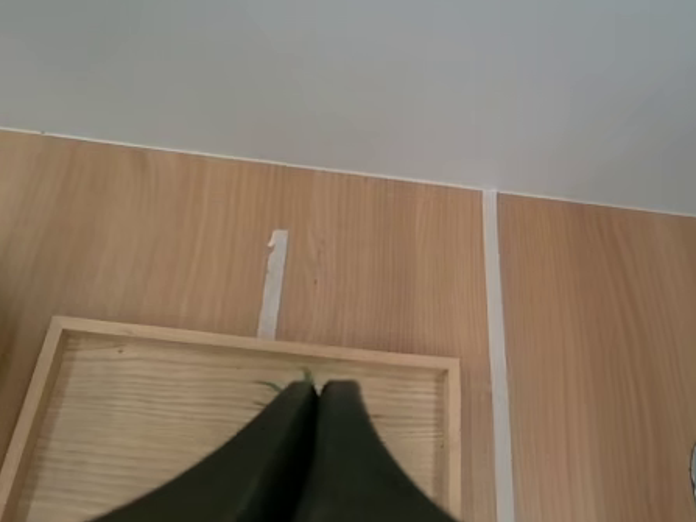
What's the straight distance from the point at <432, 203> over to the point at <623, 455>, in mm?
Close to 231 mm.
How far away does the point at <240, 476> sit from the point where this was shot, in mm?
Roughly 76 mm from the viewpoint.
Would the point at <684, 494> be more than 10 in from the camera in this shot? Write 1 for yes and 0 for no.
1
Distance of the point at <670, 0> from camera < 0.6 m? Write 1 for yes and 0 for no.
1
